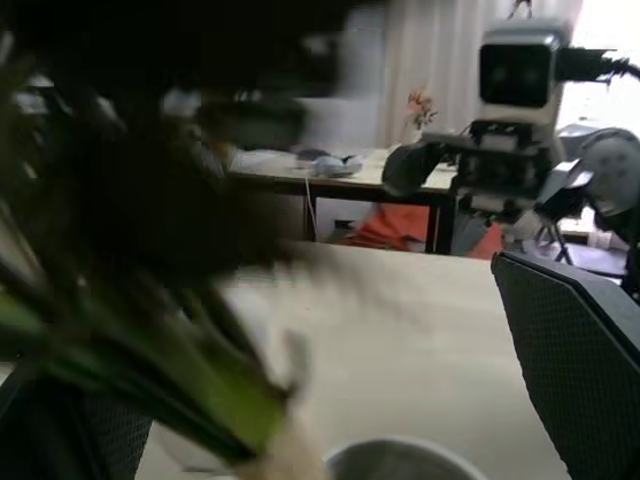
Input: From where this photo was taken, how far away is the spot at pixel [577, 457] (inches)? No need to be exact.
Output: I'd say 3 inches.
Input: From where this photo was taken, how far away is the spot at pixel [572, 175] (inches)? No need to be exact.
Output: I'd say 11 inches.
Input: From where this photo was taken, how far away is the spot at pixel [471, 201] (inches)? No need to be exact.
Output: I'd say 12 inches.
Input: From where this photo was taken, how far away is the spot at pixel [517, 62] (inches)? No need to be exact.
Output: I'd say 10 inches.
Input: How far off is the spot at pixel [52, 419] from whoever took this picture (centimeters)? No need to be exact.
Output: 6 centimeters from the camera.
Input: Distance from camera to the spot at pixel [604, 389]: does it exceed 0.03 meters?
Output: yes
